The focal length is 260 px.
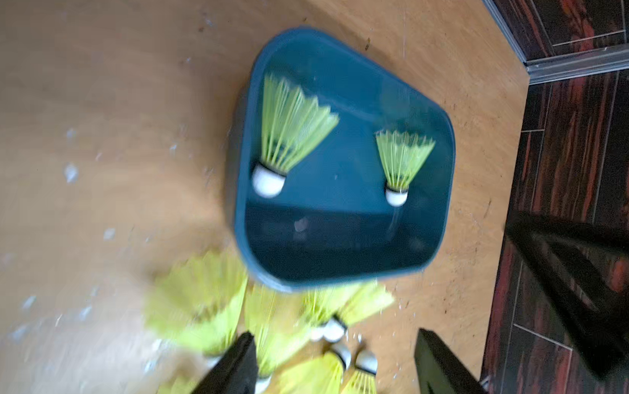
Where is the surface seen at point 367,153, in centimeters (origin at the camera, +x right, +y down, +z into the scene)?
(6.3, -4.7, 29.7)

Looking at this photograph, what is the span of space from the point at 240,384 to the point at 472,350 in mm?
709

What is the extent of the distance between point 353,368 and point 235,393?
0.978 feet

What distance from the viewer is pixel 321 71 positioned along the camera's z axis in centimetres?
21.2

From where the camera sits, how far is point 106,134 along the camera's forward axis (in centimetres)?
16.7

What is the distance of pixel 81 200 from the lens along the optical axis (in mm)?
164

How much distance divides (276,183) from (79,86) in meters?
0.13

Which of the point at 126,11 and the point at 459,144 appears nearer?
the point at 126,11

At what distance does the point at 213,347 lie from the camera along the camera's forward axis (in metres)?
0.20

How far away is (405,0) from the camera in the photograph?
0.31 m

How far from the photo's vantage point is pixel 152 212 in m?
0.18

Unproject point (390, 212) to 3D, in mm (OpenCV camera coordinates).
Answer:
(101, 19, 329)

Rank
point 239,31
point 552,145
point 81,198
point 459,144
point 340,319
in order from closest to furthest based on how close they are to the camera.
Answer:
point 81,198
point 239,31
point 340,319
point 459,144
point 552,145

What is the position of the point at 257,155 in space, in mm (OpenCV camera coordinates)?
(-45, -32, 215)

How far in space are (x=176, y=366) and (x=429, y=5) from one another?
475 millimetres

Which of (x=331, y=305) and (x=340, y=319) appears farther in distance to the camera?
(x=340, y=319)

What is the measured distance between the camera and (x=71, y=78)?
0.16 m

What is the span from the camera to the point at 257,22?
21.2 centimetres

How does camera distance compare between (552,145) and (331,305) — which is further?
(552,145)

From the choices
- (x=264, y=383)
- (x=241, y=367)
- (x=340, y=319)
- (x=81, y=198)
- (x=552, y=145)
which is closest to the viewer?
(x=241, y=367)

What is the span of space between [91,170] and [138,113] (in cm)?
4.2

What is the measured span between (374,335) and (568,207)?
1.833ft

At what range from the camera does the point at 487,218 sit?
0.55m
